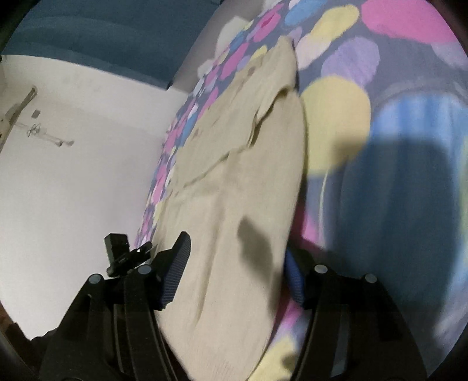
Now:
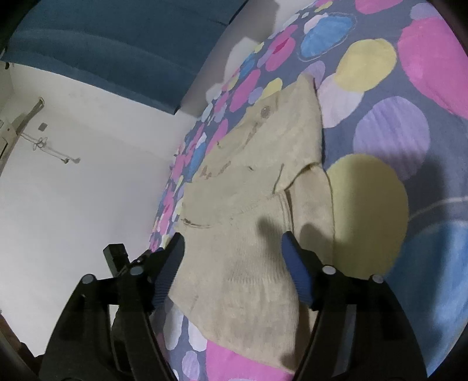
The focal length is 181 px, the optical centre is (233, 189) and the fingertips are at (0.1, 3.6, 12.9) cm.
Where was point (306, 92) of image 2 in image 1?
[286, 48]
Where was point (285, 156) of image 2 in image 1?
[265, 92]
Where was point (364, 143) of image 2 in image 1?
[329, 71]
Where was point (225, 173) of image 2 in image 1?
[215, 126]
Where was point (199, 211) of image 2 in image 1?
[190, 166]
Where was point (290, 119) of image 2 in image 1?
[271, 70]
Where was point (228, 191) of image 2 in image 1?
[216, 138]
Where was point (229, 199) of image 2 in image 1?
[218, 140]
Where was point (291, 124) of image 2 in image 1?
[271, 71]
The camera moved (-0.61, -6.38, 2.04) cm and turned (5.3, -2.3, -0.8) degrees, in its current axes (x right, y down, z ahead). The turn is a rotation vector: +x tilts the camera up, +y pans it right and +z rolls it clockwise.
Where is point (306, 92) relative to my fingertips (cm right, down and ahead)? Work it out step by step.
Same point in image 1: (286, 48)
Lens distortion: too large to triangulate
Depth by eye ≈ 18.8 cm
Right of the camera ≈ 9.2 cm
Down from the camera ≈ -12.1 cm
Offset = (right, down, depth) − fingertips = (9.2, -12.1, 18.8) − (0.1, 3.6, 12.9) = (9.1, -15.7, 5.9) cm
Between the fingers? no
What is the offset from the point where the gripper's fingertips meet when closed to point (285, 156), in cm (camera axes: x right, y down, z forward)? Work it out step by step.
Same point in image 1: (265, 92)
Lens distortion: too large to triangulate
Depth by eye ≈ 18.7 cm
Right of the camera ≈ 5.6 cm
Down from the camera ≈ -3.5 cm
Offset = (right, down, depth) − fingertips = (5.6, -3.5, 18.7) − (0.1, 3.6, 12.9) = (5.5, -7.1, 5.8) cm
Between the fingers? no
